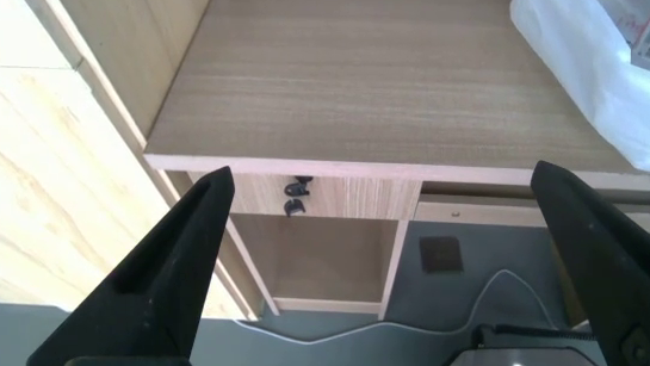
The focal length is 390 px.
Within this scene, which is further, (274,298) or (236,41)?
(274,298)

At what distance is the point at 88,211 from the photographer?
1.789ft

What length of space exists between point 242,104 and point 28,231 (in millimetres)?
411

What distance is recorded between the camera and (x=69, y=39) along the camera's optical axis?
0.34 metres

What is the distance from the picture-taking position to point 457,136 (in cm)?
42.8

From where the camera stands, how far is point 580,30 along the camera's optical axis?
380mm

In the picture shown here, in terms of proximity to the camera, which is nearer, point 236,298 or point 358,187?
point 358,187

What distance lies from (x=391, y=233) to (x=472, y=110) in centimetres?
28.4

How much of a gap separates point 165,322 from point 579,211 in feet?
0.35

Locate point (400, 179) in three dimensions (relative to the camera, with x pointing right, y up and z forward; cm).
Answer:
(8.1, 0.3, 42.2)

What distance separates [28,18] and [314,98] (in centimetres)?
26.4

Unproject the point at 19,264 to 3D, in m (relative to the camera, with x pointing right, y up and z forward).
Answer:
(-0.536, -0.143, 0.720)

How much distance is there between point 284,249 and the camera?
967 millimetres

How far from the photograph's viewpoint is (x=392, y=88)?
1.560 feet

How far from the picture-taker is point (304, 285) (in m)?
0.91

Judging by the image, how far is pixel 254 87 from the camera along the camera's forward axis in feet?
1.58

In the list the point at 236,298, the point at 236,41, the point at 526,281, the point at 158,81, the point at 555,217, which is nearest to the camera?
the point at 555,217

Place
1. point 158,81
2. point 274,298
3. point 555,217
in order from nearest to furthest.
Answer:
1. point 555,217
2. point 158,81
3. point 274,298

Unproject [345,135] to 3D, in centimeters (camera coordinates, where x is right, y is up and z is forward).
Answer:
(2.3, 5.1, 43.3)

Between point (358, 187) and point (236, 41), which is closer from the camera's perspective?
point (358, 187)

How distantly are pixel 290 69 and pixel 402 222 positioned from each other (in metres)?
0.26

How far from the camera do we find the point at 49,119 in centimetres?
40.2

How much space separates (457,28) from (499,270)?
0.72 meters
